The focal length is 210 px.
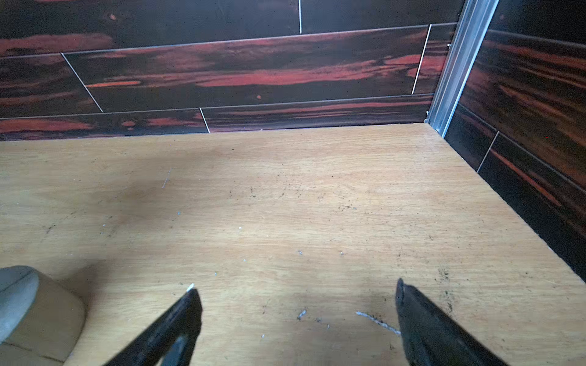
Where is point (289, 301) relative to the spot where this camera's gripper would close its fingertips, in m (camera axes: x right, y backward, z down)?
(-0.007, -0.090, 0.050)

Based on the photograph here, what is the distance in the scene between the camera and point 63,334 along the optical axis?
0.536 ft

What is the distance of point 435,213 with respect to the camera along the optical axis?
0.823ft

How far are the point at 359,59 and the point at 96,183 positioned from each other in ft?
1.641

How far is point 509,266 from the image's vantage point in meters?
0.198

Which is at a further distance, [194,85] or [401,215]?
[194,85]

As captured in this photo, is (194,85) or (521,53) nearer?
(521,53)

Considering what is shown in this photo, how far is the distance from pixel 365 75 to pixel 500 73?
203 mm

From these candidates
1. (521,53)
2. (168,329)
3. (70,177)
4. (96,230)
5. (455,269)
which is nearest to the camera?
(168,329)

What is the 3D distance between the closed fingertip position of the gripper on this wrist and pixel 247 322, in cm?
10.9

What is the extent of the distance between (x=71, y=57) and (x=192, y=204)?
420 millimetres

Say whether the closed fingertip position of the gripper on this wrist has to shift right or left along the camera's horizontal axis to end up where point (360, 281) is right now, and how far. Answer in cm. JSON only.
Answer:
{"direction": "right", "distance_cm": 6.0}

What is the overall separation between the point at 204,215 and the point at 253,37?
305mm

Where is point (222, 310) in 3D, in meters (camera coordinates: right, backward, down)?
(-0.066, -0.183, 0.107)

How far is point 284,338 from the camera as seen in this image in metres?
0.165

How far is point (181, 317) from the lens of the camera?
0.081 metres

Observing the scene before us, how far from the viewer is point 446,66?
0.383m

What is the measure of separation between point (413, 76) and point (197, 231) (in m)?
0.450

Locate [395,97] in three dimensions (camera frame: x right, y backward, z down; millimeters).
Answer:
(204, -421, -162)

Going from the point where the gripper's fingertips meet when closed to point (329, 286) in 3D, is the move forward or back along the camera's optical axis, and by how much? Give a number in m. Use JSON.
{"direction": "forward", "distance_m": 0.097}

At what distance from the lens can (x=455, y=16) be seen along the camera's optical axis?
13.43 inches

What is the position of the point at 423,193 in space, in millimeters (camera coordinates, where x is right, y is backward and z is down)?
(172, -278, 15)

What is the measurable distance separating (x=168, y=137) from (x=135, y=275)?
31.7cm

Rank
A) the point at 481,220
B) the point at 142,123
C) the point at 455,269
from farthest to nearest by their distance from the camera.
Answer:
1. the point at 142,123
2. the point at 481,220
3. the point at 455,269

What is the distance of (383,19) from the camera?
1.136 ft

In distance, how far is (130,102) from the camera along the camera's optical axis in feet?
1.503

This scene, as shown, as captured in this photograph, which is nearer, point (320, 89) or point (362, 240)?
point (362, 240)
